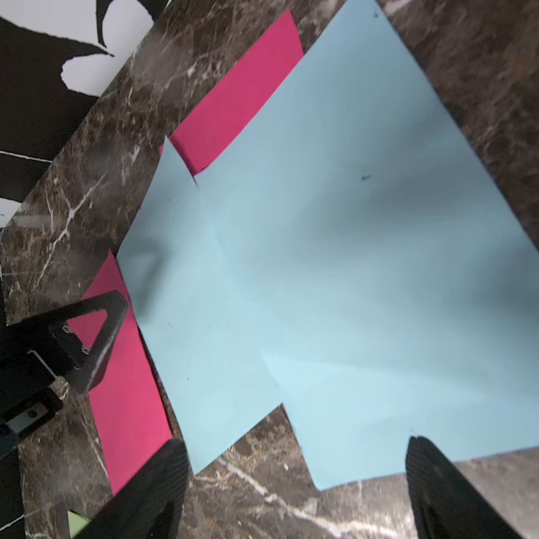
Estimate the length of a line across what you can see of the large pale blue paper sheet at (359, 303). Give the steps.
Real size: about 14.9 cm
Opposite edges: (267, 363), (508, 207)
Size in pixels = sqrt((508 - 267)^2 + (363 - 207)^2) = 287 px
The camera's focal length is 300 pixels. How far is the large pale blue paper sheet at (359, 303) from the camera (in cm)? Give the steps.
Depth = focal length * real size / size in pixels = 300 * 14.9 / 287 = 15.6 cm
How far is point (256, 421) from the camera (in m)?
0.204
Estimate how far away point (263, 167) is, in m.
0.194
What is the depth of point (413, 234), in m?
0.143
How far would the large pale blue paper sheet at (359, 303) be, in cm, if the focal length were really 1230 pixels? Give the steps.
Depth = focal length * real size / size in pixels = 1230 * 14.9 / 287 = 63.9 cm
